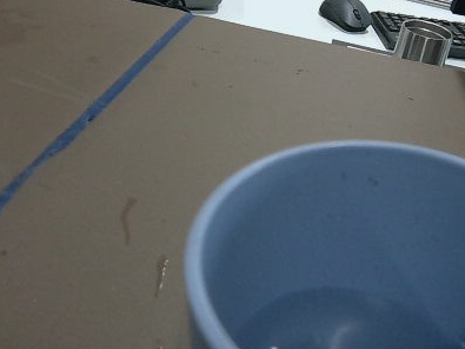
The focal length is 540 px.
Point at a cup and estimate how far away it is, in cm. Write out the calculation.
Location: (423, 41)
Endpoints: (399, 35), (449, 49)
Size in the image = √((449 - 399)² + (49 - 35)²) = 52 px
Real size ≈ 5.5 cm
Distance = focal length × real size / size in the image = 540 × 5.5 / 52 = 57.1 cm
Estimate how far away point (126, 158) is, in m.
0.328
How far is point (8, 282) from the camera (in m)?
0.236
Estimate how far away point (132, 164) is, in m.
0.325
